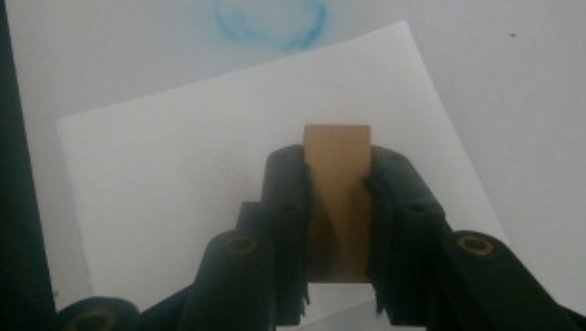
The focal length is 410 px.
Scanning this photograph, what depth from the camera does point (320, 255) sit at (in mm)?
96

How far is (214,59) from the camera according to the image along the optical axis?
6.71 inches

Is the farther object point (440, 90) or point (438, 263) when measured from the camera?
point (440, 90)

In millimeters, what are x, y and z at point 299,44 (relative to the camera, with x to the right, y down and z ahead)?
(3, -51, 176)

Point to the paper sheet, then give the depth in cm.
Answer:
(185, 170), 15.7 cm

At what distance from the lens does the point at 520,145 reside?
0.173 metres

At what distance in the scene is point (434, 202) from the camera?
0.081 meters

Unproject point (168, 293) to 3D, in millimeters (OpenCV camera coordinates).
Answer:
(-44, 45, 144)

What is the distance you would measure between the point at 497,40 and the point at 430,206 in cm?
14.0

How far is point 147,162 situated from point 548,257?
161 mm

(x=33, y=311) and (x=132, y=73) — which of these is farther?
(x=132, y=73)

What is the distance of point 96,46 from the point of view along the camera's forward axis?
0.167 meters

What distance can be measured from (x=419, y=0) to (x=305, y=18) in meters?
0.054

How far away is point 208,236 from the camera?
0.151 m

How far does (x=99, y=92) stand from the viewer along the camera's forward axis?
16.2 centimetres

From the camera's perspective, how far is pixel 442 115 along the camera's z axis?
0.567ft

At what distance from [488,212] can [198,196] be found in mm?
113

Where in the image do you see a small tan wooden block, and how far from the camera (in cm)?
(335, 191), 9.8 cm

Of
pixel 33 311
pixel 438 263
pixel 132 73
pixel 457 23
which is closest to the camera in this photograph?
pixel 438 263
